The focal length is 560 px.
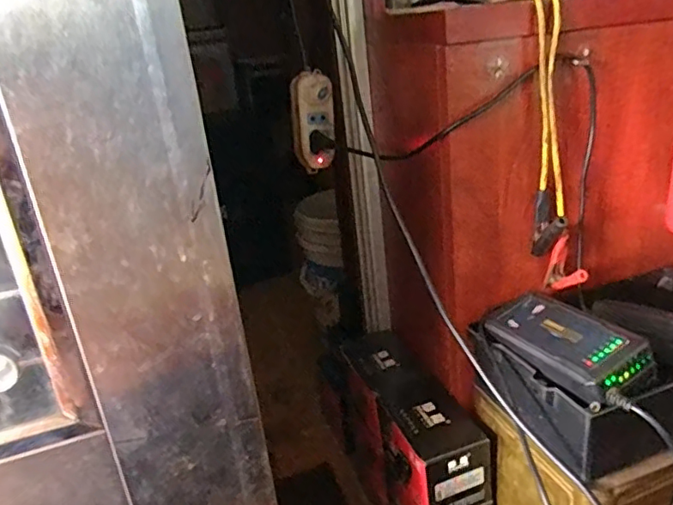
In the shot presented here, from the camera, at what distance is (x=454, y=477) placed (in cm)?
68.1

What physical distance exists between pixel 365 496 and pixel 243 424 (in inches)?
25.01

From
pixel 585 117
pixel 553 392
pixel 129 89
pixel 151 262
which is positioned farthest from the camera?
pixel 585 117

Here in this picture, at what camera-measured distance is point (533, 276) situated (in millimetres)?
726

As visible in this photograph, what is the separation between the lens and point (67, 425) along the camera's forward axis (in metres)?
0.438

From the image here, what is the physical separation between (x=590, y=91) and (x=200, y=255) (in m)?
0.496

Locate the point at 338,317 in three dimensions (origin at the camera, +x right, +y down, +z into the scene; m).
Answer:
(0.006, 0.130, 1.136)

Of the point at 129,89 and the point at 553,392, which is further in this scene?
the point at 553,392

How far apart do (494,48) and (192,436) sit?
49.2cm

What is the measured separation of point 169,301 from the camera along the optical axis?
0.436m

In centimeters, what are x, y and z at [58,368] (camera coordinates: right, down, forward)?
(-20.2, 8.4, 42.5)

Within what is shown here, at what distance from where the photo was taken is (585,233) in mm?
723

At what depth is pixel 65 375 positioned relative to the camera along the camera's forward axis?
16.85 inches

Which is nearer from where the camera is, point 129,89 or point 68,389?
point 129,89

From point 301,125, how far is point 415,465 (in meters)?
0.476

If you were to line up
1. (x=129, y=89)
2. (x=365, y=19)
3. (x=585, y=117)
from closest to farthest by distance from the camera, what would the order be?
(x=129, y=89)
(x=585, y=117)
(x=365, y=19)

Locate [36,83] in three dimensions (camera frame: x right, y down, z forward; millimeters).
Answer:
(-184, -104, 359)

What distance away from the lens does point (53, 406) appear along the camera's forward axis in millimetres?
433

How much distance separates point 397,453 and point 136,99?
57.8 cm

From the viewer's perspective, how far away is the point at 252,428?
496 millimetres

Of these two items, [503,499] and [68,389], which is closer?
[68,389]

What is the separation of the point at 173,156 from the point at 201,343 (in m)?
0.149

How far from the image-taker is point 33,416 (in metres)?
0.429
